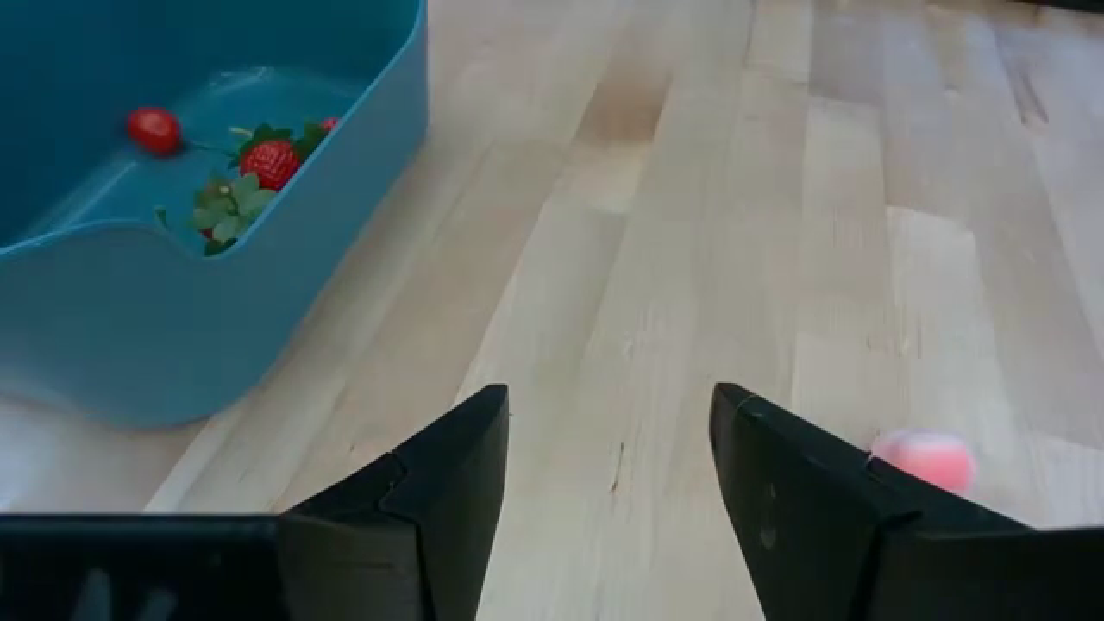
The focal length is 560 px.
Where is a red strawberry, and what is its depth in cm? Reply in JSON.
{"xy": [269, 161], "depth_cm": 28.1}
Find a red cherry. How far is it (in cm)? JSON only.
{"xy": [150, 121], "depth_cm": 30.9}
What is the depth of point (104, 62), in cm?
29.8
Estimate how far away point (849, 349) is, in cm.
26.2
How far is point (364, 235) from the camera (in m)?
0.294
